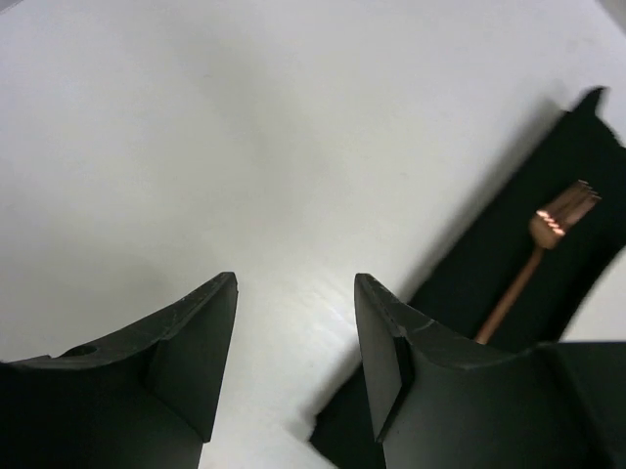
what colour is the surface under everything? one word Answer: White
How far is the fork @ (x=547, y=230) to pixel (x=586, y=113)? Report lengths in metres. Roughly is fine. Digits only. Answer: 0.10
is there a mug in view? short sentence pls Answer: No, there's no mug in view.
what is distance of the fork @ (x=547, y=230) to the camera
Report lengths in metres. Roughly is fine. Digits only. Answer: 0.29
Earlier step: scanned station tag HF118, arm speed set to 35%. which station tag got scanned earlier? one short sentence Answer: The scanned station tag was HF118.
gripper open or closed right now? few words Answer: Open, jaws apart
In this image, is pixel (x=101, y=36) over 0.5 meters away from the camera? Answer: No.
